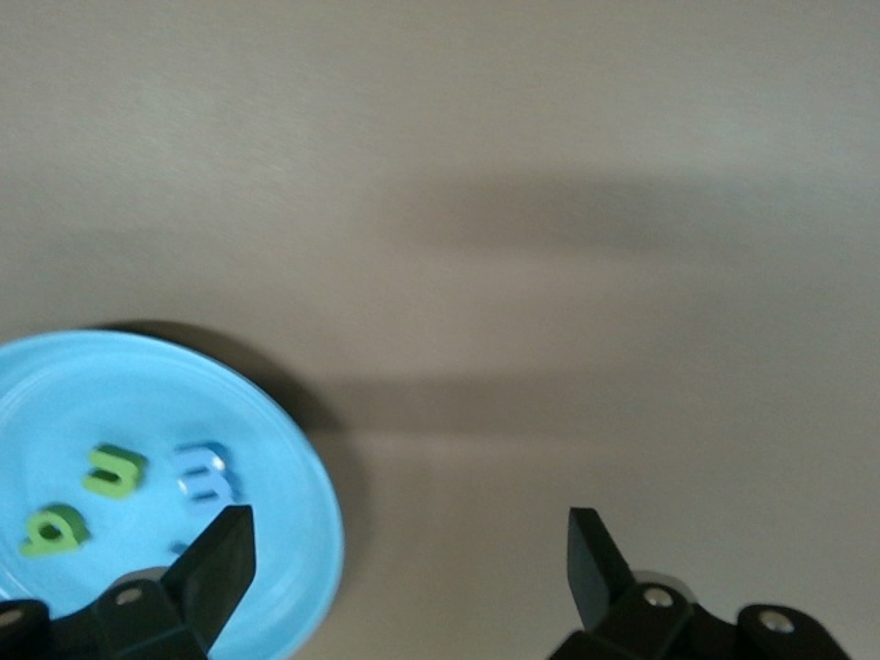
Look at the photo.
forward gripper travel left to the sky blue plate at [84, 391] (mm): 85
the sky blue plate left-right relation to gripper: left
Image-frame vertical shift to point the gripper at the sky blue plate: up
